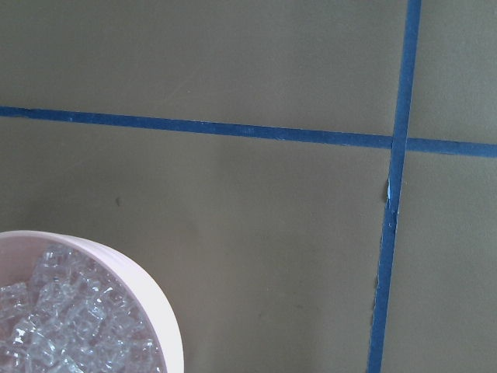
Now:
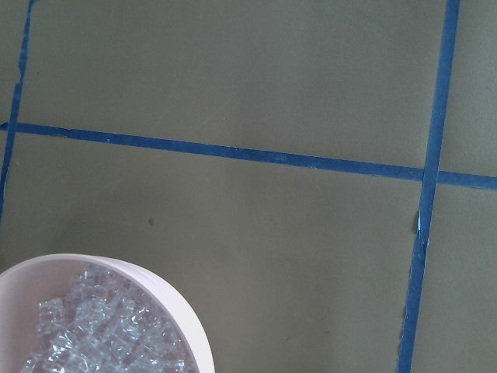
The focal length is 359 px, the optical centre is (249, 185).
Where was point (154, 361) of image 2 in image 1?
[121, 342]
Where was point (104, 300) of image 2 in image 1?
[68, 281]
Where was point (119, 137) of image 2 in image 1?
[82, 116]
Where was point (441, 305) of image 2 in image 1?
[413, 274]
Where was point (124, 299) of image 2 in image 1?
[89, 280]
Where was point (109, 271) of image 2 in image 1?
[71, 251]
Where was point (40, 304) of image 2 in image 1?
[3, 288]
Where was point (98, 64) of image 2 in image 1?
[58, 41]
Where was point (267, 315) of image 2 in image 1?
[239, 291]
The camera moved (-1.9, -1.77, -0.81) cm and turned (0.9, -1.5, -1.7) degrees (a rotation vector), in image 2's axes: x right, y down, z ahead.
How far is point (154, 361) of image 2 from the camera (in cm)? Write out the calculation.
Match in image 1: (121, 342)
Lens distortion: small
Corrected for the turn = (121, 342) rotated by (-0.9, 1.5, 1.7) degrees = (126, 344)
Shift in x = 126 - 154 = -28 px
Pixels from centre = 126 - 249 = -123 px
Depth = (focal length × move right - pixels from centre × move ahead) / shift = (359 × (-1.9) - (-123) × (-0.81)) / (-28) = (-682.1 - 99.63) / (-28) = -781.73 / (-28) = 27.9 cm
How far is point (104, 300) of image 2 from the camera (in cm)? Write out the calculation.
Match in image 1: (68, 281)
Lens distortion: small
Corrected for the turn = (68, 281) rotated by (-0.9, 1.5, 1.7) degrees = (76, 281)
Shift in x = 76 - 104 = -28 px
Pixels from centre = 76 - 249 = -173 px
Depth = (focal length × move right - pixels from centre × move ahead) / shift = (359 × (-1.9) - (-173) × (-0.81)) / (-28) = (-682.1 - 140.13) / (-28) = -822.23 / (-28) = 29.4 cm
